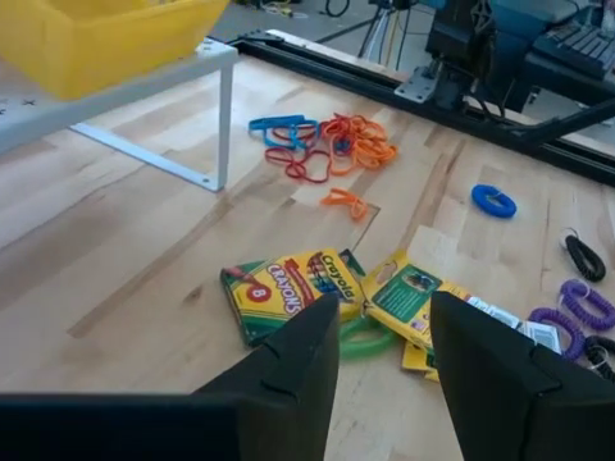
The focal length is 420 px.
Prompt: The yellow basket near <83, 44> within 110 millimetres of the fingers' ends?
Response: No.

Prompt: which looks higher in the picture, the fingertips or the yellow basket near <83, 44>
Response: The yellow basket near <83, 44>.

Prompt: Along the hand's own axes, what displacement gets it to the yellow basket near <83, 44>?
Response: Left 149 millimetres, up 75 millimetres and forward 136 millimetres.

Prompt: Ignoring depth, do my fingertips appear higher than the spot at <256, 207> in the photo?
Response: No.

